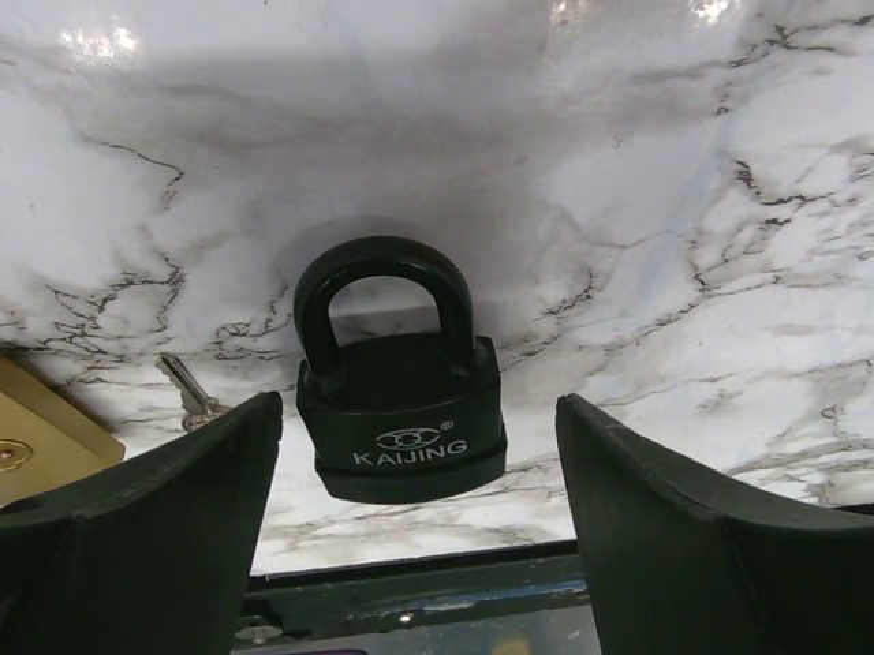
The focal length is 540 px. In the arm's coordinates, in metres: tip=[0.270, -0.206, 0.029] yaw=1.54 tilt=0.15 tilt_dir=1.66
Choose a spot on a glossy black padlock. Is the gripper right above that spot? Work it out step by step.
Glossy black padlock: pixel (400, 396)
Spot straight below the gripper: (417, 401)
Error right in the picture ≈ -0.004 m
Error up in the picture ≈ 0.014 m
Picture right, in the arm's axes = (cos(yaw), sin(yaw)) = (cos(1.54), sin(1.54)) = (0.031, 1.000)
Picture up, in the arm's axes = (-sin(yaw), cos(yaw)) = (-1.000, 0.031)
Move = error right * picture right + error up * picture up = -0.004 * (0.031, 1.000) + 0.014 * (-1.000, 0.031) = (-0.014, -0.004) m
New position = tip + move = (0.270, -0.206) + (-0.014, -0.004) = (0.256, -0.210) m
Distance to move = sqrt((-0.014)^2 + (-0.004)^2) = 0.015 m
Lined up (within 0.02 m)? 0.015 < 0.02, so yes
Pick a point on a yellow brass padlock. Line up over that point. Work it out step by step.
Yellow brass padlock: pixel (41, 430)
Spot straight below the gripper: (417, 401)
Error right in the picture ≈ -0.099 m
Error up in the picture ≈ 0.004 m
Picture right, in the arm's axes = (cos(yaw), sin(yaw)) = (cos(1.54), sin(1.54)) = (0.031, 1.000)
Picture up, in the arm's axes = (-sin(yaw), cos(yaw)) = (-1.000, 0.031)
Move = error right * picture right + error up * picture up = -0.099 * (0.031, 1.000) + 0.004 * (-1.000, 0.031) = (-0.007, -0.099) m
New position = tip + move = (0.270, -0.206) + (-0.007, -0.099) = (0.263, -0.305) m
Distance to move = sqrt((-0.007)^2 + (-0.099)^2) = 0.099 m
Lined up before moving (within 0.02 m)? 0.099 >= 0.02, so no
